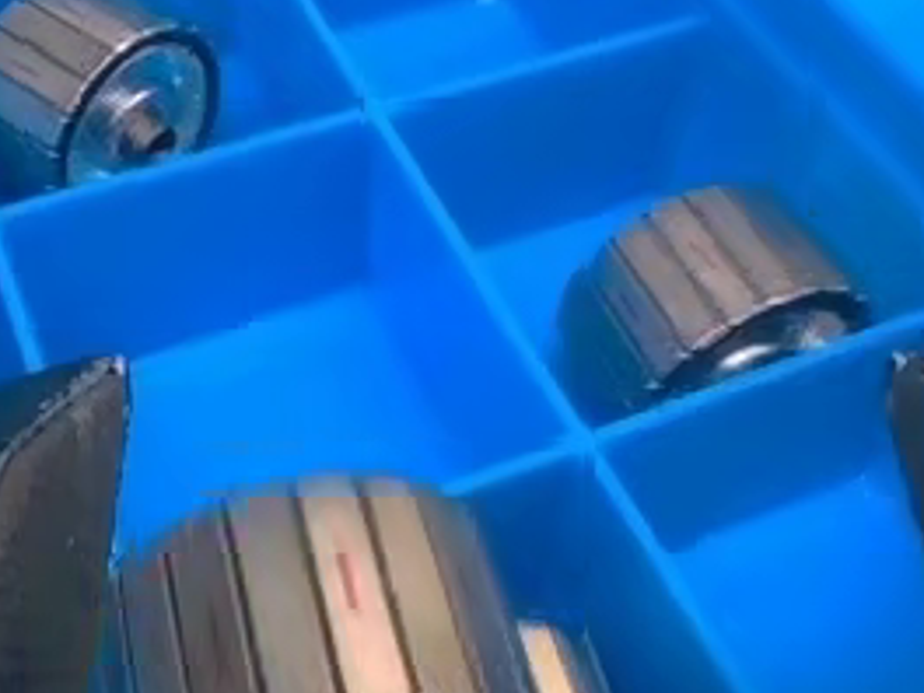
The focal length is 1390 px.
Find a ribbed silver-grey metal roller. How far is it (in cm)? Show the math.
Location: (715, 288)
Edge pixels: (563, 335), (817, 246)
Size in pixels = sqrt((817 - 563)^2 + (335 - 246)^2) = 269 px
True size: about 3.3 cm
Depth = focal length * true size / size in pixels = 1390 * 3.3 / 269 = 17.1 cm
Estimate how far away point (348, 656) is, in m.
0.11
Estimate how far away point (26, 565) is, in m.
0.08
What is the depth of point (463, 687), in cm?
11.2
